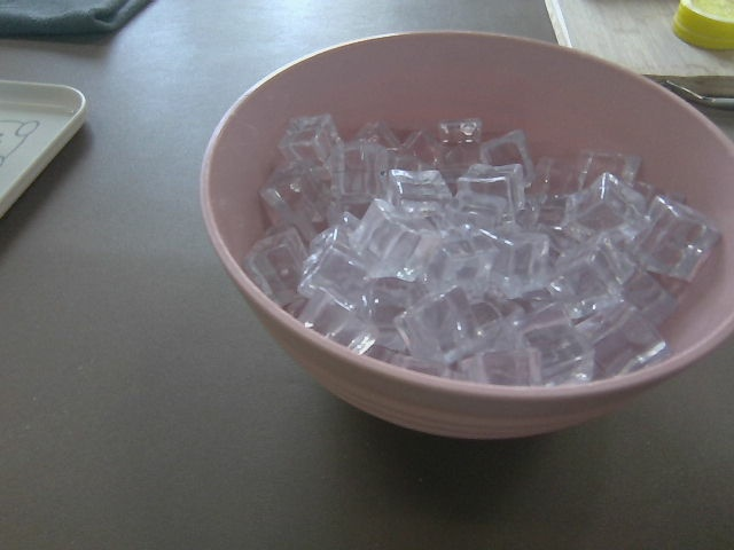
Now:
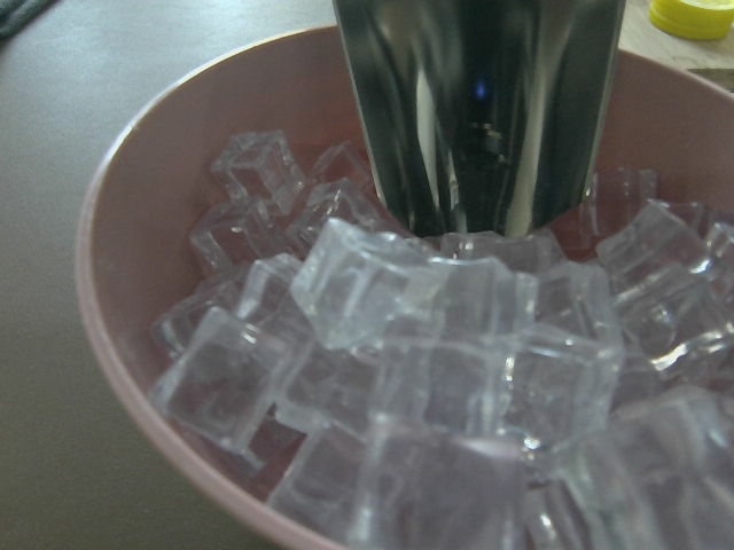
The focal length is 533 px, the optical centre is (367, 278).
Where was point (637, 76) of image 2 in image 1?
[613, 84]
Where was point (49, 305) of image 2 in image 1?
[152, 243]
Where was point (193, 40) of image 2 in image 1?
[265, 38]
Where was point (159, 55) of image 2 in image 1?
[238, 50]
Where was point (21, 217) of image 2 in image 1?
[129, 176]
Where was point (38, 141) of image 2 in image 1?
[141, 118]
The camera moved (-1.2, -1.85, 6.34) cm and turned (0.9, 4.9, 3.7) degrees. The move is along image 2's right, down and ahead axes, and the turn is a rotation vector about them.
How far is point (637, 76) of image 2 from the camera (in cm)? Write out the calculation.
Match in image 1: (613, 84)
Lens distortion: small
Corrected for the turn = (613, 84) rotated by (-0.9, -4.9, -3.7) degrees = (546, 86)
Shift in x = 546 - 637 = -91 px
Pixels from centre = 546 - 367 = 179 px
Depth = (focal length * move right - pixels from centre * move ahead) / shift = (533 * (-1.2) - 179 * 6.34) / (-91) = (-639.6 - 1134.86) / (-91) = -1774.46 / (-91) = 19.5 cm
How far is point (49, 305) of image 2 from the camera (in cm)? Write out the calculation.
Match in image 1: (152, 243)
Lens distortion: small
Corrected for the turn = (152, 243) rotated by (-0.9, -4.9, -3.7) degrees = (96, 266)
Shift in x = 96 - 49 = 47 px
Pixels from centre = 96 - 367 = -271 px
Depth = (focal length * move right - pixels from centre * move ahead) / shift = (533 * (-1.2) - (-271) * 6.34) / 47 = (-639.6 - (-1718.14)) / 47 = 1078.54 / 47 = 22.9 cm
